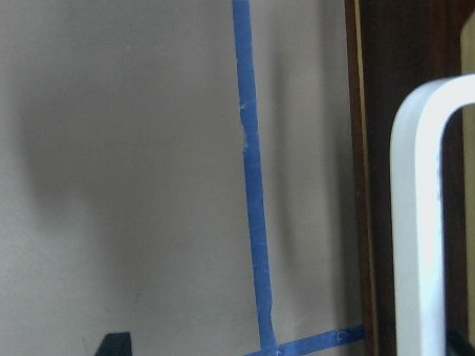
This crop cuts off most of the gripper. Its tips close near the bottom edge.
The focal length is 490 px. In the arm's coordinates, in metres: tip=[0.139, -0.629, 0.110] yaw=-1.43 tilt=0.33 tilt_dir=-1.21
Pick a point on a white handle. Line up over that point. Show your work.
White handle: at (424, 113)
Where the gripper would land: (198, 264)
Error right in the picture ≈ 0.036 m
Error up in the picture ≈ 0.073 m
Picture right, in the arm's axes = (cos(yaw), sin(yaw)) = (cos(-1.43), sin(-1.43)) = (0.140, -0.990)
Picture up, in the arm's axes = (-sin(yaw), cos(yaw)) = (0.990, 0.140)
Move = error right * picture right + error up * picture up = 0.036 * (0.140, -0.990) + 0.073 * (0.990, 0.140) = (0.077, -0.025) m
New position = tip + move = (0.139, -0.629) + (0.077, -0.025) = (0.216, -0.654) m
Distance to move = sqrt(0.077^2 + (-0.025)^2) = 0.081 m
Already lined up (within 0.02 m)? 0.081 >= 0.02, so no
